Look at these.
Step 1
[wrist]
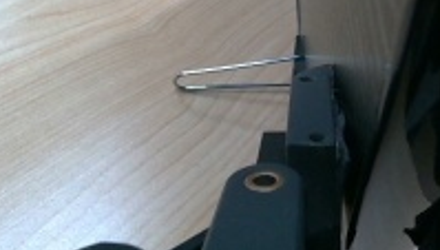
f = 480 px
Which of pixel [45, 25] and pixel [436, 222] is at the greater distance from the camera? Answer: pixel [45, 25]
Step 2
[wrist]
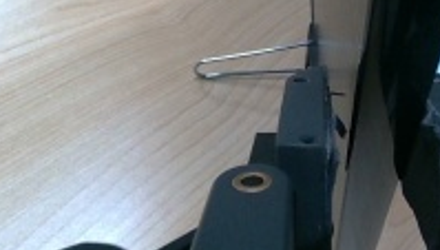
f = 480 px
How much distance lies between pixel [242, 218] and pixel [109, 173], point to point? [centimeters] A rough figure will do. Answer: 19 cm
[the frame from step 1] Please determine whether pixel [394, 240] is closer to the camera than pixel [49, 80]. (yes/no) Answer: yes
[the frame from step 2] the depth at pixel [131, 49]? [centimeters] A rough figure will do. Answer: 29 cm
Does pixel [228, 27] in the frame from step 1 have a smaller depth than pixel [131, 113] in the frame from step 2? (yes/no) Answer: no
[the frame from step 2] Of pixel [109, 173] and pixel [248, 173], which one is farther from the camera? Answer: pixel [109, 173]
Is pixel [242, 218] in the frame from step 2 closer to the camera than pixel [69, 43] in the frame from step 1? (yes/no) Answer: yes
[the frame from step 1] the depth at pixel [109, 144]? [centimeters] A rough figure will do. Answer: 26 cm
